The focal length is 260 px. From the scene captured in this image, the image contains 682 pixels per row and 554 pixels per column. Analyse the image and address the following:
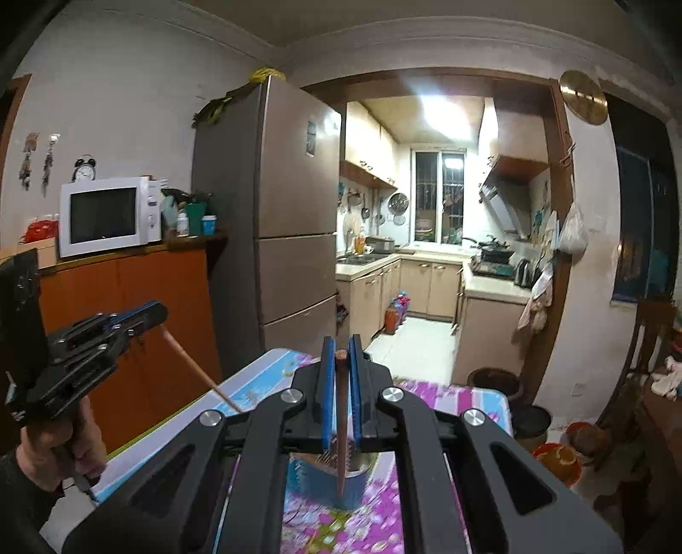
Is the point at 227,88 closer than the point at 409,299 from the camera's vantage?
Yes

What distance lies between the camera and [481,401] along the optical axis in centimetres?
58.0

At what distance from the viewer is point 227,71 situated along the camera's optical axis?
3.727 ft

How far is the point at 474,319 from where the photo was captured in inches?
59.76

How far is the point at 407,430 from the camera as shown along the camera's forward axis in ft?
0.20

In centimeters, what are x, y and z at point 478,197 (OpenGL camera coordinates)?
(177.8, 109.9, -297.3)

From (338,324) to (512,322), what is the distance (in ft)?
4.07

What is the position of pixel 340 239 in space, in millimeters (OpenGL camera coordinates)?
(-20, 456, -2786)

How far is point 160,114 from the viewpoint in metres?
0.88

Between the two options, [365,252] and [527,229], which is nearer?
[527,229]

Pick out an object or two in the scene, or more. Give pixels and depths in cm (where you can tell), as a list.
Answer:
- microwave [109,214]
- tall fridge [294,238]: 110.7 cm
- orange cabinet [169,281]: 84.7 cm

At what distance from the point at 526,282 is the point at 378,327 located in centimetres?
152.4

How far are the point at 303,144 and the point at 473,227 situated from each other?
2797 millimetres

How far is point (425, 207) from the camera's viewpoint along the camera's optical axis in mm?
3418

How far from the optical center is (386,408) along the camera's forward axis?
0.07m

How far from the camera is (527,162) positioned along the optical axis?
4.015ft

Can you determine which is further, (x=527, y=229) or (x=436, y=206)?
(x=436, y=206)

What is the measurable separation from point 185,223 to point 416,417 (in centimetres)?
103.0
